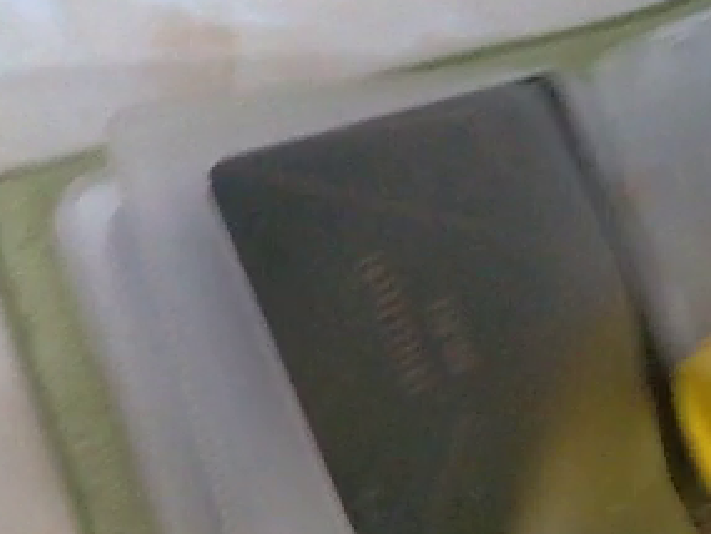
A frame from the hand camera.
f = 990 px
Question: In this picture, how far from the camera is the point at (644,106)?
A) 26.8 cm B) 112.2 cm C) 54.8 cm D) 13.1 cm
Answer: D

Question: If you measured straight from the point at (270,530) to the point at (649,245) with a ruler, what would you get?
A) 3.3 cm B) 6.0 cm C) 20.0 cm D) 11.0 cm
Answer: B

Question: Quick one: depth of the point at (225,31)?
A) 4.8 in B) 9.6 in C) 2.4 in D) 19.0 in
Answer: A

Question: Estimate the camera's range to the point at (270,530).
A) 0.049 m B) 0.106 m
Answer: B

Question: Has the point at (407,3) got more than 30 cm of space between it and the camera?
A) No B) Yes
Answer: A

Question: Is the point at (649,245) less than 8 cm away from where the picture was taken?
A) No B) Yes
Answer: A

